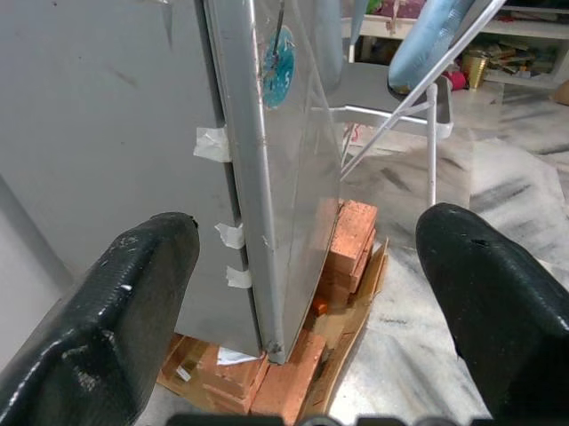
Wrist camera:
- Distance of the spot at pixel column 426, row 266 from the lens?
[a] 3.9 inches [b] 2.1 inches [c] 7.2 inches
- a
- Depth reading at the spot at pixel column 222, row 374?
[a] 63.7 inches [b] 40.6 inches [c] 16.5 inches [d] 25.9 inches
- d
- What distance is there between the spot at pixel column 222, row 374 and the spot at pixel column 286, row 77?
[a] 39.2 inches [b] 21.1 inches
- b
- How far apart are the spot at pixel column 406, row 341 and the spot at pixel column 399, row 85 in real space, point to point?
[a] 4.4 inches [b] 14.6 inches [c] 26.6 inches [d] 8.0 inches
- c
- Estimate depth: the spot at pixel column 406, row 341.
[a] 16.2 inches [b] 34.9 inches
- b
